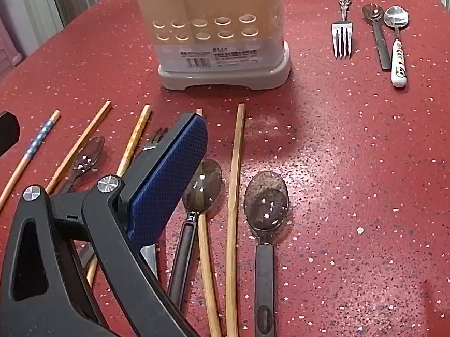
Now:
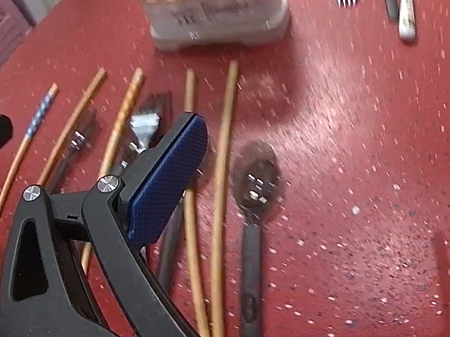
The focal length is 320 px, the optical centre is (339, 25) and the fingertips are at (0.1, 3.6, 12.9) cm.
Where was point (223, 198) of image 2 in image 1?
[235, 222]
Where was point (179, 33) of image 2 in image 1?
[188, 73]
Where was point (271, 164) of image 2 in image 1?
[280, 192]
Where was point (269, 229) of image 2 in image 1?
[280, 248]
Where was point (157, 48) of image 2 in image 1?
[163, 86]
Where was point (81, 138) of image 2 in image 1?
[87, 162]
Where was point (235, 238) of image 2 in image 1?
[248, 257]
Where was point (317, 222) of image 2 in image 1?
[325, 242]
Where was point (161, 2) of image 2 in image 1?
[173, 42]
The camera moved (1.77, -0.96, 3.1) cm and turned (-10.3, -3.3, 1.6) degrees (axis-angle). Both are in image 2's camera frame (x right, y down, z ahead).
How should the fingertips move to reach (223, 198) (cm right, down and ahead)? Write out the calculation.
Same point in image 1: (235, 222)
Lens distortion: too large to triangulate
Depth ≈ 17.4 cm
Right of the camera ≈ -7.5 cm
Down from the camera ≈ 11.1 cm
From the fingertips = (right, down, depth) - fingertips = (-7.5, 11.1, 17.4) - (0.1, 3.6, 12.9) = (-7.6, 7.5, 4.5) cm
If I closed now, would that point be between the fingertips? no
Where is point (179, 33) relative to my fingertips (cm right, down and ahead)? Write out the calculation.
Same point in image 1: (188, 73)
Lens distortion: large, but it has little effect on this depth
Without the rotation = (188, 73) rotated by (10.3, 3.3, -1.6) degrees = (212, 18)
Disparity in x = 212 - 179 = 33 px
Pixels from centre = 212 - 339 = -127 px
Depth = (focal length × move right - pixels from centre × move ahead) / disparity = (320 × 1.77 - (-127) × 3.1) / 33 = (566.4 - (-393.7)) / 33 = 960.1 / 33 = 29.1 cm
Right of the camera ≈ -16.0 cm
Down from the camera ≈ 0.8 cm
From the fingertips = (right, down, depth) - fingertips = (-16.0, 0.8, 29.1) - (0.1, 3.6, 12.9) = (-16.1, -2.8, 16.2) cm
If I closed now, would that point be between the fingertips? no
